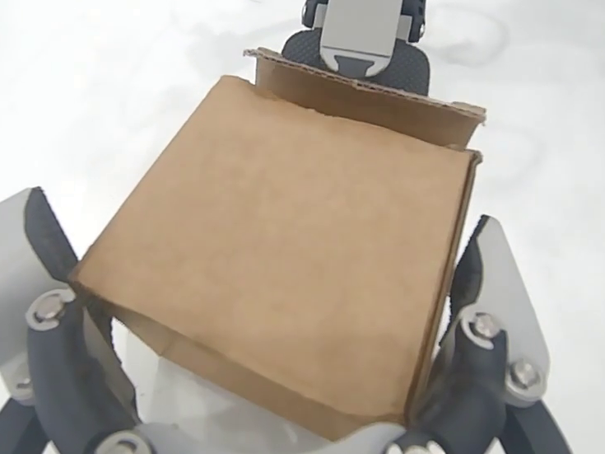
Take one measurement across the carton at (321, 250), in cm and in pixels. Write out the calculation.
Actual size ≈ 8.5 cm
Opposite edges: (127, 197), (448, 285)
Apparent size = √((448 − 127)² + (285 − 197)²) = 333 px
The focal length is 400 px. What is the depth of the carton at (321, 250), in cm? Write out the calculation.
Depth = focal length × actual size / apparent size = 400 × 8.5 / 333 = 10.2 cm
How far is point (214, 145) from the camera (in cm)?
11.3
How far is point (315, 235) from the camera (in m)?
0.100
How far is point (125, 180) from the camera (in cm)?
20.8
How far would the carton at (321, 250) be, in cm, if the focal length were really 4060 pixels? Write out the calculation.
Depth = focal length × actual size / apparent size = 4060 × 8.5 / 333 = 103.6 cm
